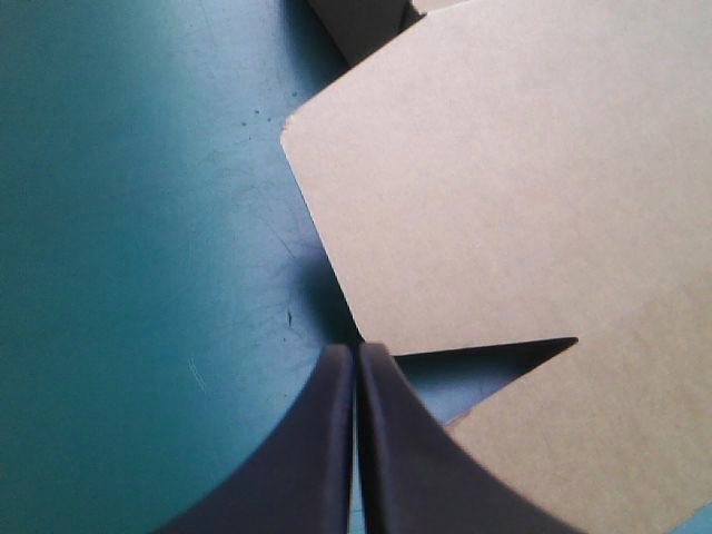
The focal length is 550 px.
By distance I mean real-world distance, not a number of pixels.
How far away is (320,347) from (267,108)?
17.1 cm

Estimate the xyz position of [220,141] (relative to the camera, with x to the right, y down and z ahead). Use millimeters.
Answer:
(-84, -63, 356)

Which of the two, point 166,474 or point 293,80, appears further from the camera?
point 293,80

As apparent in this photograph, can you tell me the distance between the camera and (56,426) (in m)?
0.27

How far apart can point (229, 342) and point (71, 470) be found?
90 mm

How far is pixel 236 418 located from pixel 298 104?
21.0cm

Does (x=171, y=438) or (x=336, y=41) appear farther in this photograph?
(x=336, y=41)

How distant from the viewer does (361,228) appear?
24.5 cm

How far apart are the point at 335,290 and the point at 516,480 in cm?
13.7

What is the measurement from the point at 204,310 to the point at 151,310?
0.090 ft

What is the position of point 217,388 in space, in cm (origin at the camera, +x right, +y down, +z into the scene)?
(-6.8, 7.6, 28.0)

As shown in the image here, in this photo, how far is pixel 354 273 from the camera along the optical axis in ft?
0.79

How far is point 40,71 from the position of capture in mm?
371

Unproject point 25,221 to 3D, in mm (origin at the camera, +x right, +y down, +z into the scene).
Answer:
(-186, -10, 316)

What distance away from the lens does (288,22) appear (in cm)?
41.4

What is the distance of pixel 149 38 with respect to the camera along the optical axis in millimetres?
395

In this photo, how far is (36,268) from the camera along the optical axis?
0.30m

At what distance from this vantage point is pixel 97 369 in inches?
11.03

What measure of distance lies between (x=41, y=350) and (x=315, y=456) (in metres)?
0.26

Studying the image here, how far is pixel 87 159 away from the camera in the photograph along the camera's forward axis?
34.1cm
